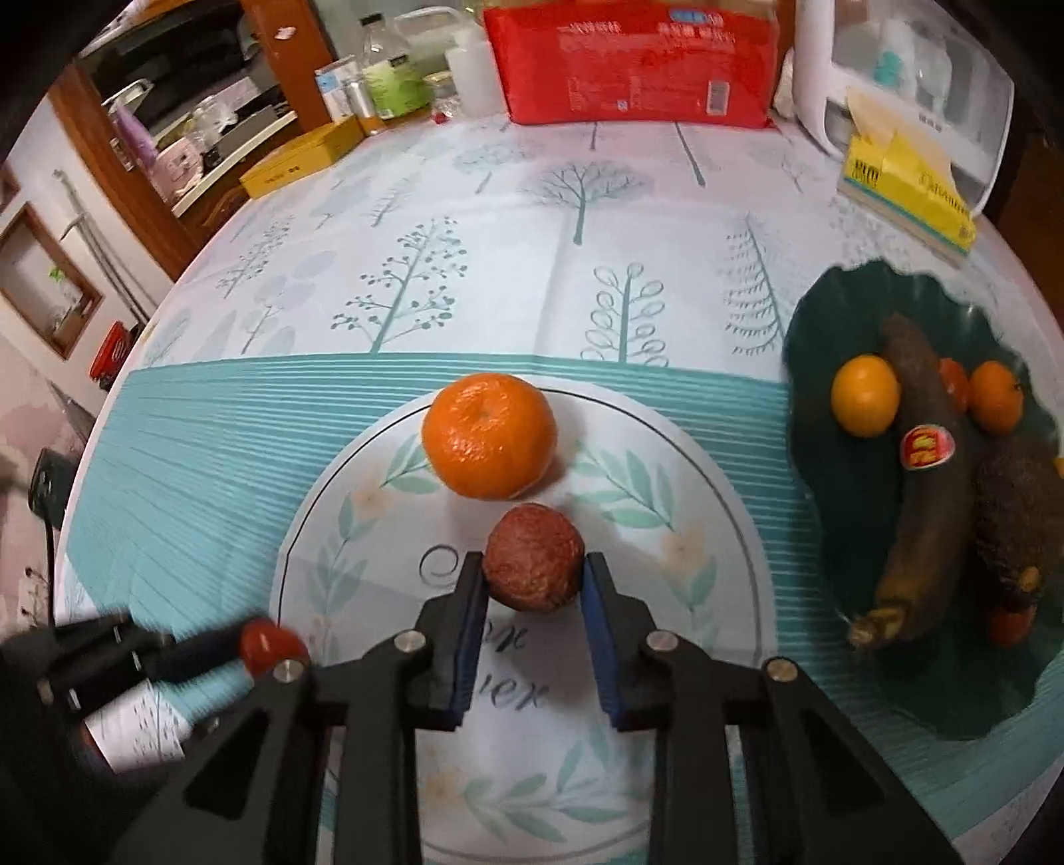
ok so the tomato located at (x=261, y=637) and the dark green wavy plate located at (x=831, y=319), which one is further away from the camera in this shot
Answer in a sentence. Comparing the tomato located at (x=261, y=637) with the dark green wavy plate located at (x=831, y=319), the object at greater depth is the dark green wavy plate.
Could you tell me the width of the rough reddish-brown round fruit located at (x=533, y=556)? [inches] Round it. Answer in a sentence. A grasp on the rough reddish-brown round fruit located at (x=533, y=556) requires a jaw opening of about 1 in.
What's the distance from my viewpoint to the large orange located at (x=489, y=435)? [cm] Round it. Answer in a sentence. In camera coordinates, the large orange located at (x=489, y=435) has a depth of 12 cm.
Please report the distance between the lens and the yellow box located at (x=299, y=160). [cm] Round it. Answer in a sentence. The range from the camera to the yellow box located at (x=299, y=160) is 37 cm.
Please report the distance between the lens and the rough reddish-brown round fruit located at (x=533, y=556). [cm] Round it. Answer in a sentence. The z-distance from the camera to the rough reddish-brown round fruit located at (x=533, y=556) is 10 cm.
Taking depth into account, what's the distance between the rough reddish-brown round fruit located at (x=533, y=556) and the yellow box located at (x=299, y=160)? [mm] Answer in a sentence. Taking depth into account, the rough reddish-brown round fruit located at (x=533, y=556) and the yellow box located at (x=299, y=160) are 593 mm apart.
